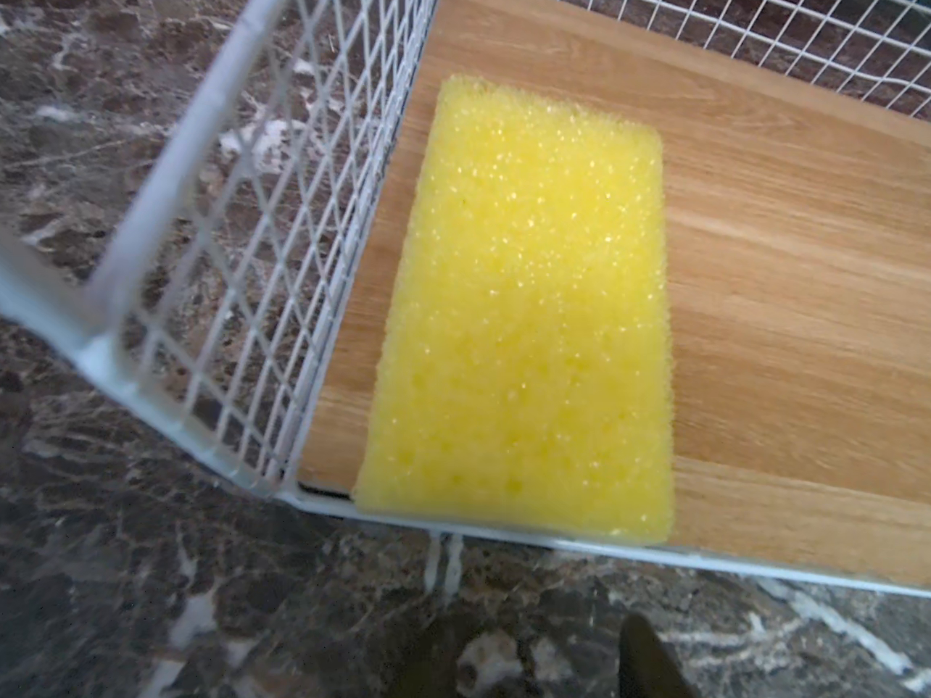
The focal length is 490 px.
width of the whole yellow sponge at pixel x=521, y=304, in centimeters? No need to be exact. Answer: Maybe 7 cm.
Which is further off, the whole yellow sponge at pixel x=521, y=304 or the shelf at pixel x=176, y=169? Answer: the whole yellow sponge
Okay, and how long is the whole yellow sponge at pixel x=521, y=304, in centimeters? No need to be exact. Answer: I make the whole yellow sponge at pixel x=521, y=304 about 12 cm.
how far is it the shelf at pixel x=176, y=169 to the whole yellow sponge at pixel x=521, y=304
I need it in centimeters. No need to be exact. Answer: Close to 7 cm.
